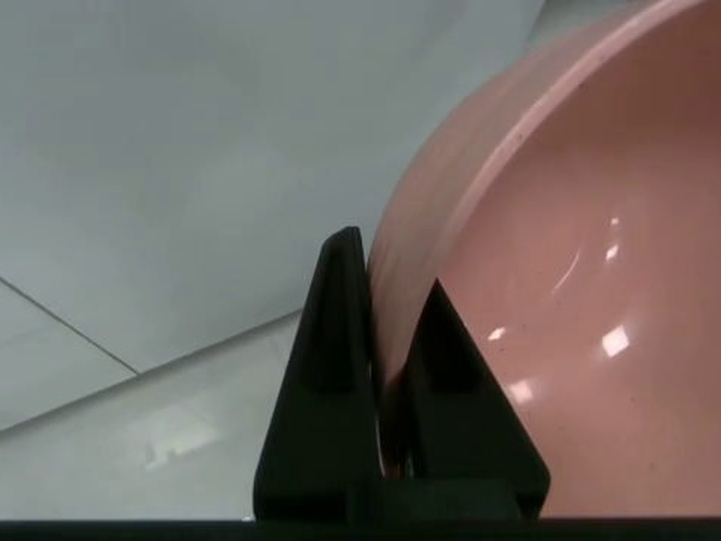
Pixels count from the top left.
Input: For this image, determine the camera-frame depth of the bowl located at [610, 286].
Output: 0.161 metres
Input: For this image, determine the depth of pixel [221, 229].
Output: 0.413 metres
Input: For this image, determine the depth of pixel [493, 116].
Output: 0.080 metres
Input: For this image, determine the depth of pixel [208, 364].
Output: 0.685 metres
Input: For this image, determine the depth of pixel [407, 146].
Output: 0.438 metres
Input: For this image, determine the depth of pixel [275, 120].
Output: 0.333 metres
